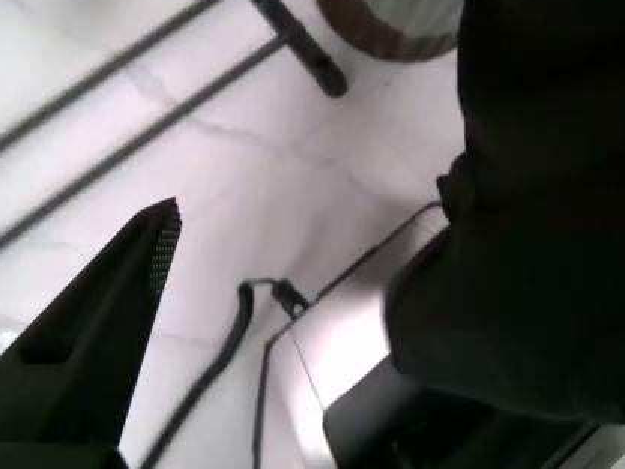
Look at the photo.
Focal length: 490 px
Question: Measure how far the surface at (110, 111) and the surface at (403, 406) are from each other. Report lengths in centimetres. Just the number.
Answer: 68.1

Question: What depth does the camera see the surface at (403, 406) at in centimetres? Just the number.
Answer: 51.0

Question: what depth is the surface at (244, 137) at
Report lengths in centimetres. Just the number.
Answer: 82.8

